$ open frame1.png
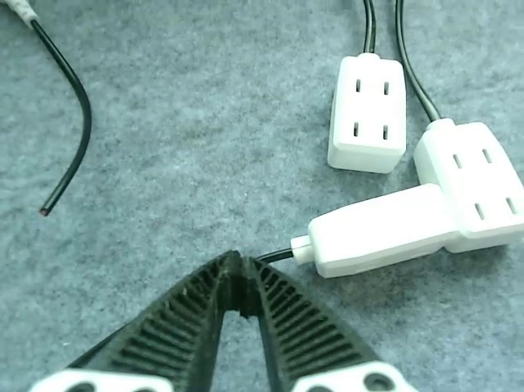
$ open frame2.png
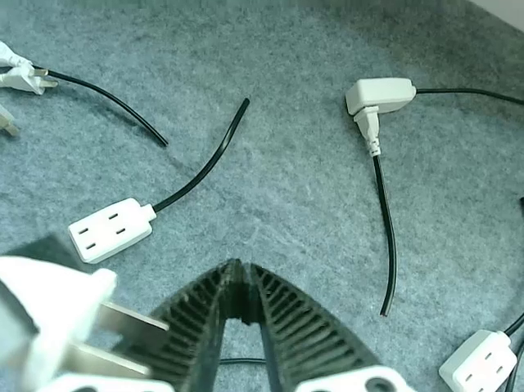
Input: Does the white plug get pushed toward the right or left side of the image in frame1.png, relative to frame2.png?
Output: Right
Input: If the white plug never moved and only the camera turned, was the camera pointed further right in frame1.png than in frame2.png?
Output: No
